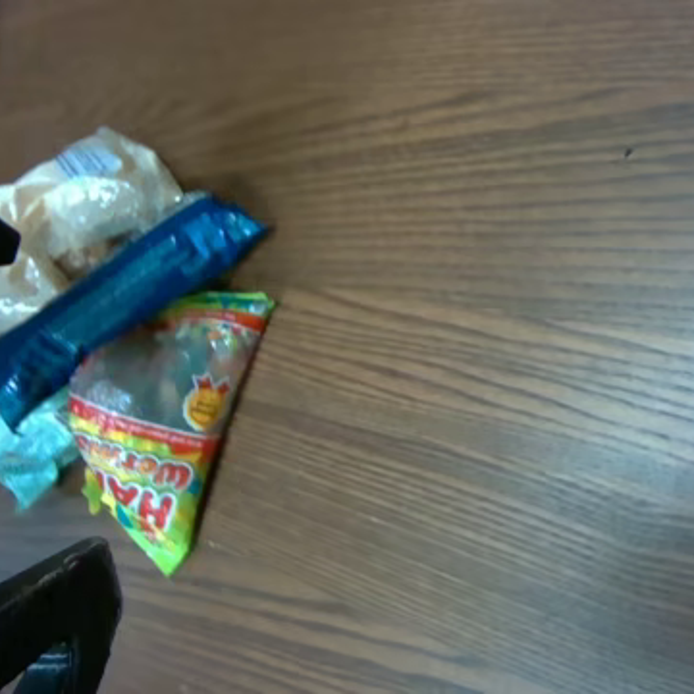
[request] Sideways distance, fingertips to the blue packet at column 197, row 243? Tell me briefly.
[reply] 0.130m to the left.
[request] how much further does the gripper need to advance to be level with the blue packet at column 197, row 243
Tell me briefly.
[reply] That'd be 0.284m.
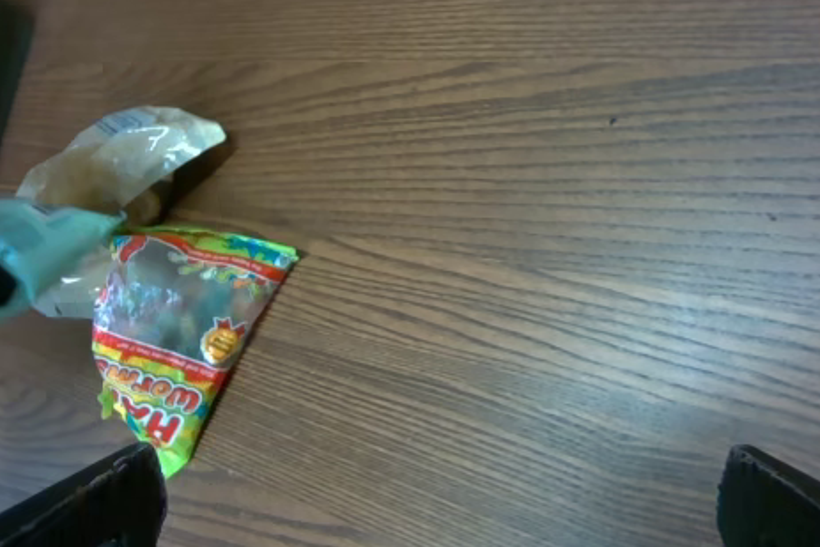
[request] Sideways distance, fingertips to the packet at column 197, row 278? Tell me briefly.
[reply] 0.153m to the left.
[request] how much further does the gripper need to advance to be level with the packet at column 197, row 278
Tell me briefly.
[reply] That'd be 0.253m.
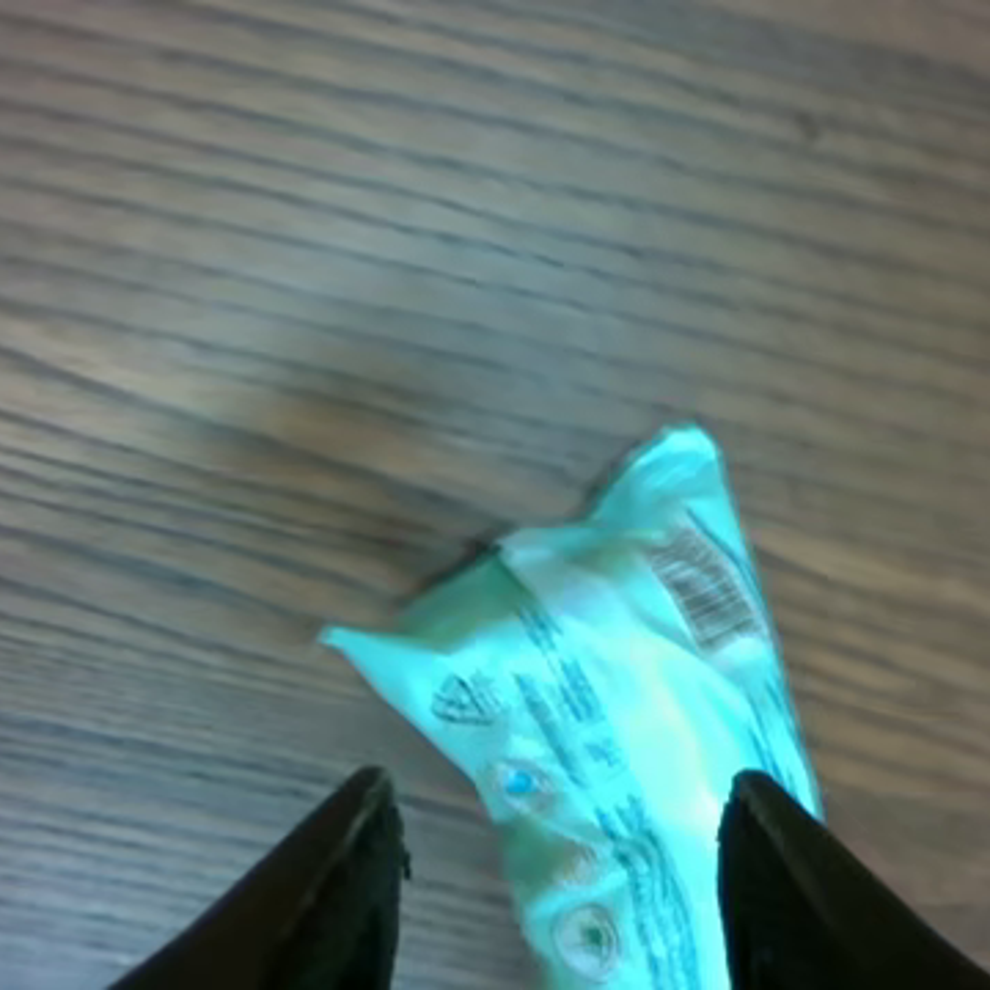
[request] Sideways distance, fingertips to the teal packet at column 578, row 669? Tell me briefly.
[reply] 0.004m to the right.
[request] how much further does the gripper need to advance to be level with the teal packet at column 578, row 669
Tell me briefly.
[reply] That'd be 0.051m.
